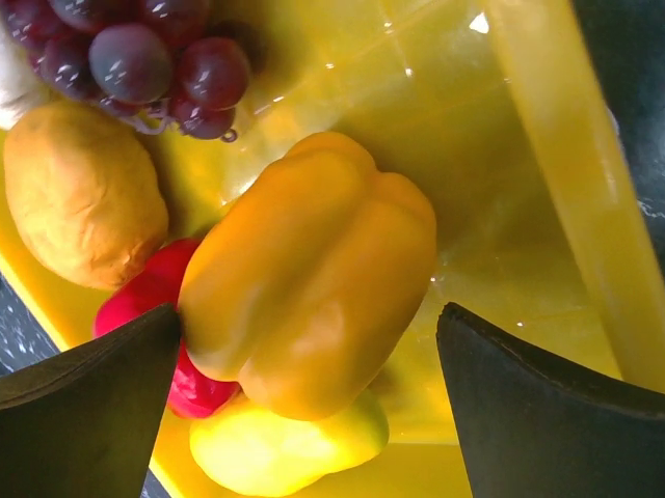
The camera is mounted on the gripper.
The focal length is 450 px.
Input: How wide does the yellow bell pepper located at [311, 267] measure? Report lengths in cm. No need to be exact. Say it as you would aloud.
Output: Six centimetres
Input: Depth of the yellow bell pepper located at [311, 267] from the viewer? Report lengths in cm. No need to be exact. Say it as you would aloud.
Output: Twelve centimetres
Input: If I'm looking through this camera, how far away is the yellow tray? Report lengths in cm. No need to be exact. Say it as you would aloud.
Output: Fourteen centimetres
